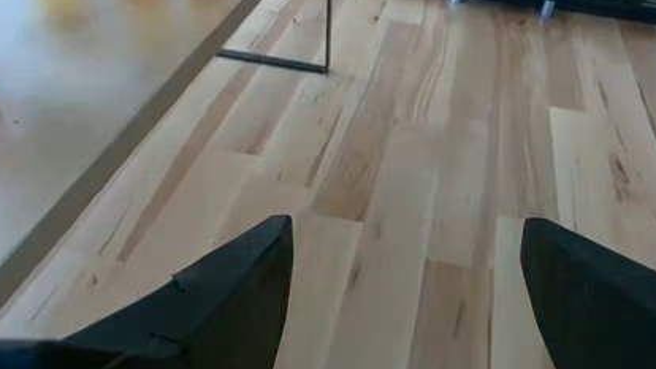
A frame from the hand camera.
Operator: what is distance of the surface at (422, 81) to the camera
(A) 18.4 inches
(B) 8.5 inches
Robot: A
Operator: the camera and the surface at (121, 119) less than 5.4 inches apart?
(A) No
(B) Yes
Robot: A
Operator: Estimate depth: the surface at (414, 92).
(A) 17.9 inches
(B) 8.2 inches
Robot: A
